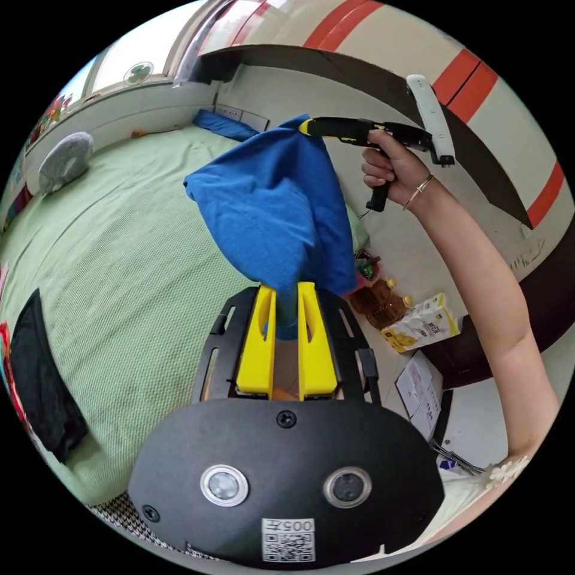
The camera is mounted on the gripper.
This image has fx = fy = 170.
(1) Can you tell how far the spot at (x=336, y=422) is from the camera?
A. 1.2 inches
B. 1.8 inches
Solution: B
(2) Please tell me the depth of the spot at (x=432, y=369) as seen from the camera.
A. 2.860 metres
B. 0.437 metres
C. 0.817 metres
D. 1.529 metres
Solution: D
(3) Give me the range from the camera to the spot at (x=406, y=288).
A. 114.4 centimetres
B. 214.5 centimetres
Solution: A
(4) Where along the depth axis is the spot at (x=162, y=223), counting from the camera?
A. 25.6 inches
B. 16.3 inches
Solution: B
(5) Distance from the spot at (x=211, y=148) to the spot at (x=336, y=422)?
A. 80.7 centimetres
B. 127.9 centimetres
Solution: B
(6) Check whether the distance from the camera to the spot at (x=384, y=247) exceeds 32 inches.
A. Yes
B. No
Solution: A
